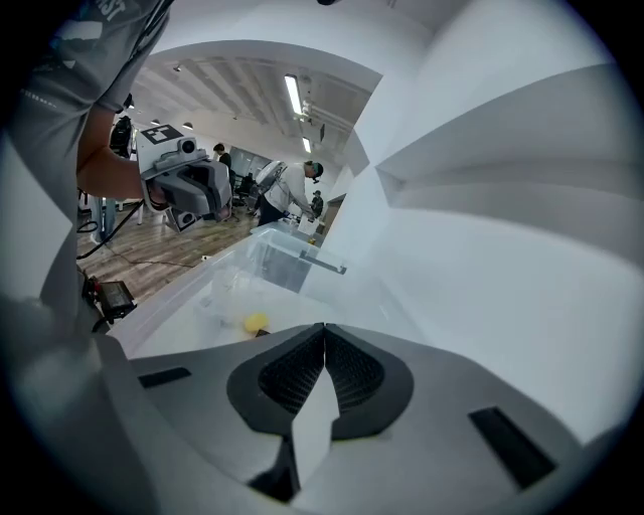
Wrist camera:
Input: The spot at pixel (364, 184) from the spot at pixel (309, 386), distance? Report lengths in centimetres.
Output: 78.9 cm
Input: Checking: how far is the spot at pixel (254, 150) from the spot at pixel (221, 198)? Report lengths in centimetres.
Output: 603.3 cm
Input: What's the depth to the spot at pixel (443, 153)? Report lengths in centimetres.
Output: 31.3 cm
